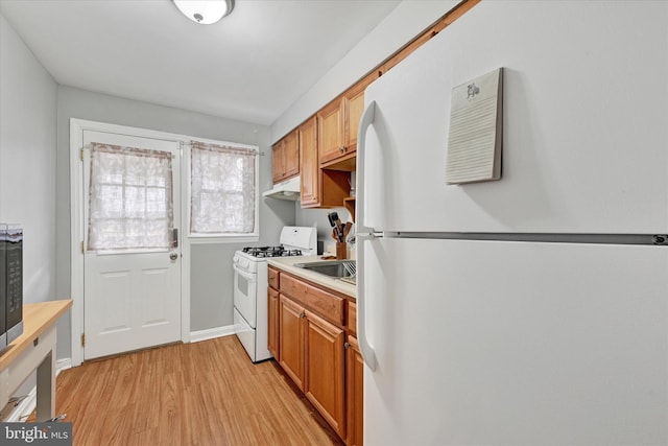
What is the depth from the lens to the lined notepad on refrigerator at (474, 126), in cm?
58.1
